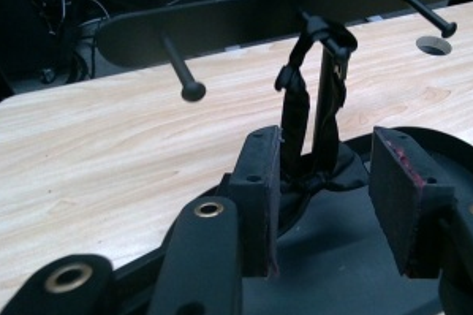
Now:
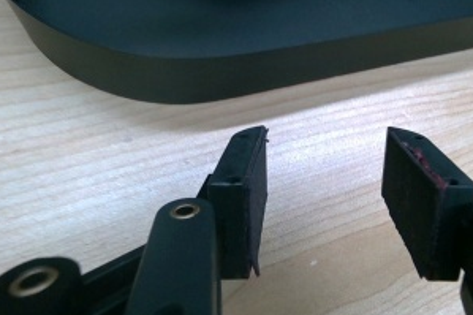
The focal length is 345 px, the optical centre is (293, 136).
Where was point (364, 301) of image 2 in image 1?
out of view
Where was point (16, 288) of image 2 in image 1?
on the gripper
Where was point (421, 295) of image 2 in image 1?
out of view
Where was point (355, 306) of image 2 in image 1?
out of view
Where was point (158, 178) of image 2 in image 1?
out of view
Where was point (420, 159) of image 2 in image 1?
on the gripper
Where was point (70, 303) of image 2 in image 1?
on the gripper
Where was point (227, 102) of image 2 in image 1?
out of view
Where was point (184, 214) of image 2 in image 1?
on the gripper
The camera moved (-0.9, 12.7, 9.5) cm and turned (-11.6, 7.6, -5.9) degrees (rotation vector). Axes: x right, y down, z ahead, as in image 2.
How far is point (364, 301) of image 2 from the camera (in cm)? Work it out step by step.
In image 1: out of view, so can't triangulate
Estimated depth: about 12.2 cm
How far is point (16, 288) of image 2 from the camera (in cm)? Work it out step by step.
In image 1: it moves with the camera, so can't triangulate
Estimated depth: about 5.2 cm
